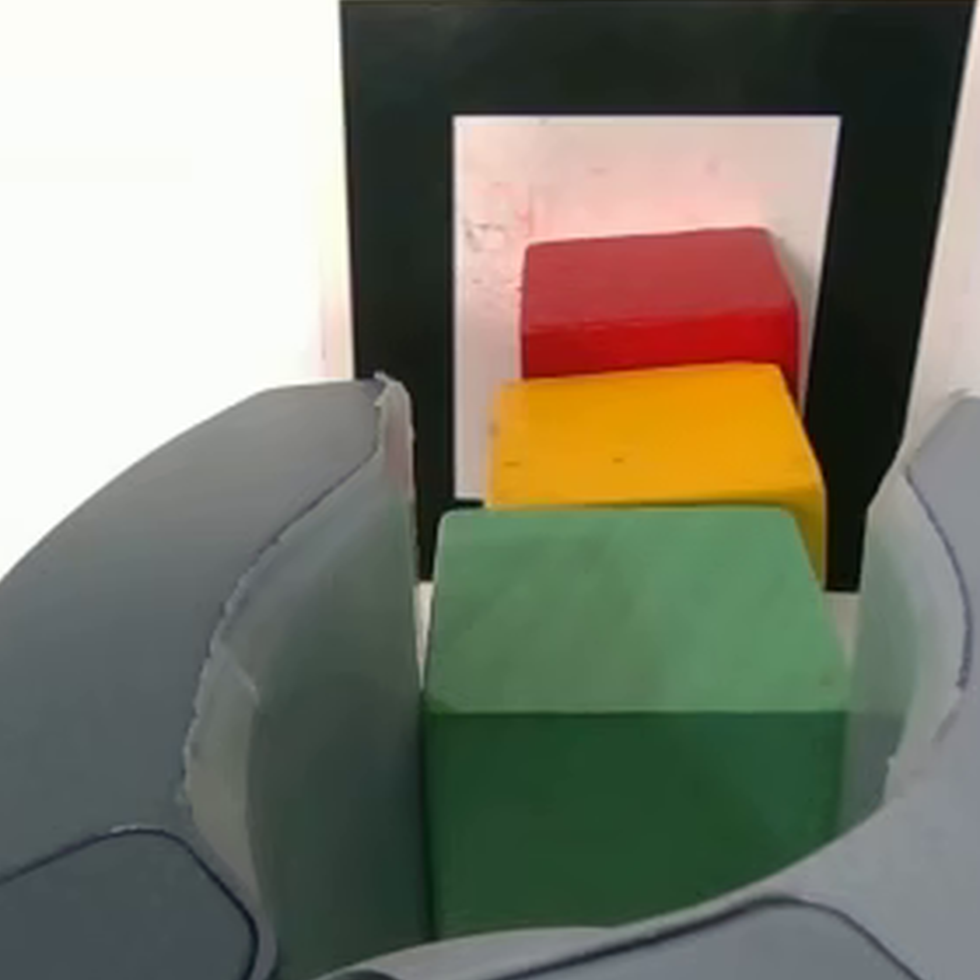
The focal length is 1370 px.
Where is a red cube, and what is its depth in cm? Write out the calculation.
Location: (663, 299)
Opposite edges: (524, 294), (797, 312)
Span in pixels = √((797 - 524)² + (312 - 294)²) = 274 px
Real span ≈ 4.0 cm
Depth = focal length · real span / span in pixels = 1370 · 4.0 / 274 = 20.0 cm
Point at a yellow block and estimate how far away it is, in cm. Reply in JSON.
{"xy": [677, 432], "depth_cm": 17.9}
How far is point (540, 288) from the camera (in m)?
0.209
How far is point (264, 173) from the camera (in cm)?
22.7
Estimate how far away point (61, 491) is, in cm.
26.0
